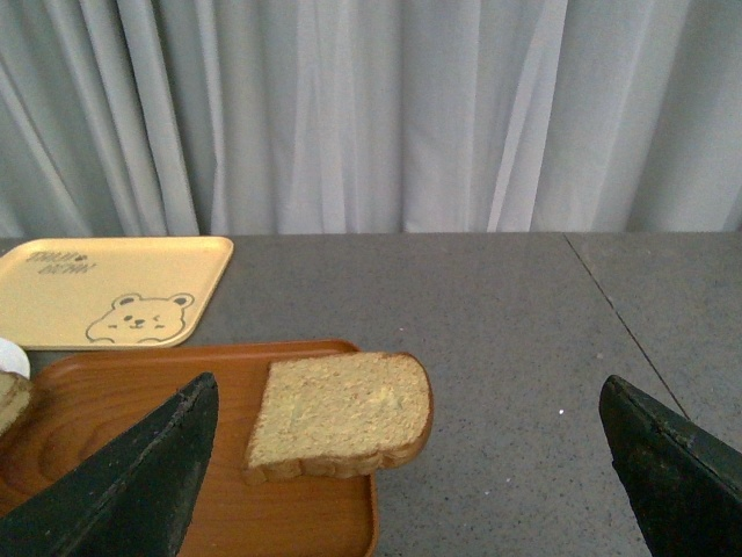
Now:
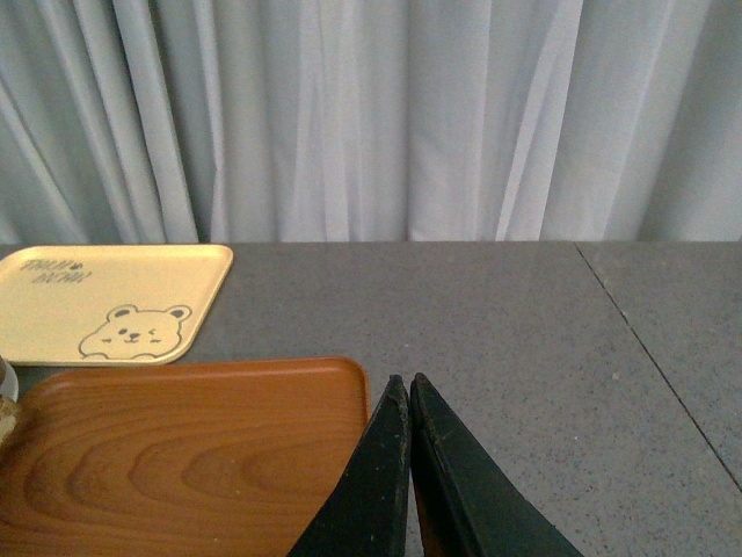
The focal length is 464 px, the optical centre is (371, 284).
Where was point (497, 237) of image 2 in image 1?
[489, 228]
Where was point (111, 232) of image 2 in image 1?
[114, 224]
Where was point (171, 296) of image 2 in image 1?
[173, 285]
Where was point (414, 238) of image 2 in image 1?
[408, 229]
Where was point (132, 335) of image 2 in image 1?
[137, 322]
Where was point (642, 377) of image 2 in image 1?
[626, 357]
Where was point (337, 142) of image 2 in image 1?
[334, 136]
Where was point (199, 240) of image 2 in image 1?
[200, 232]
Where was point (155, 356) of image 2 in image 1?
[160, 340]
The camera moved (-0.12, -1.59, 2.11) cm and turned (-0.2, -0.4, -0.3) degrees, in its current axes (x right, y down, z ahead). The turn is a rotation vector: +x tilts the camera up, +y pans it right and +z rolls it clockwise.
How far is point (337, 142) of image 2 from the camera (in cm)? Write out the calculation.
In image 1: (334, 136)
Lens distortion: small
With the camera's turn undone = (334, 136) rotated by (0.2, 0.4, 0.3) degrees = (338, 134)
Shift in y = 134 − 142 = -8 px, too small to triangulate
Depth by eye ≈ 57.4 cm
